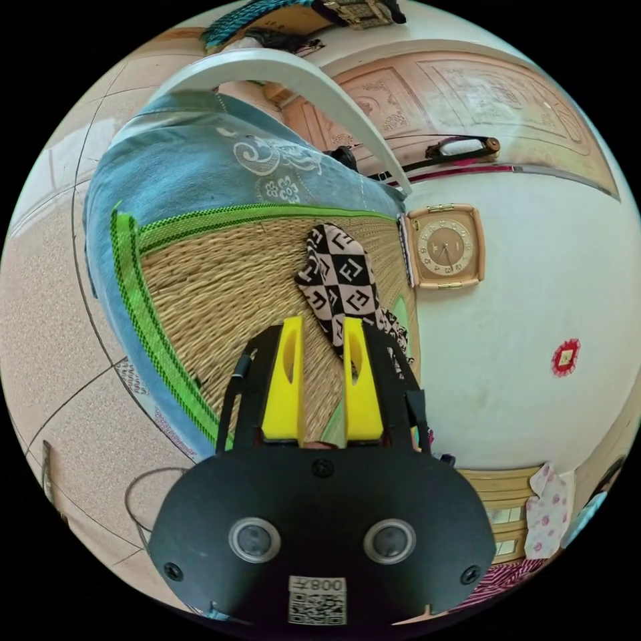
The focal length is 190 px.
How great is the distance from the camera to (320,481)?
44 millimetres

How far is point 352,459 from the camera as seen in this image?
50 millimetres
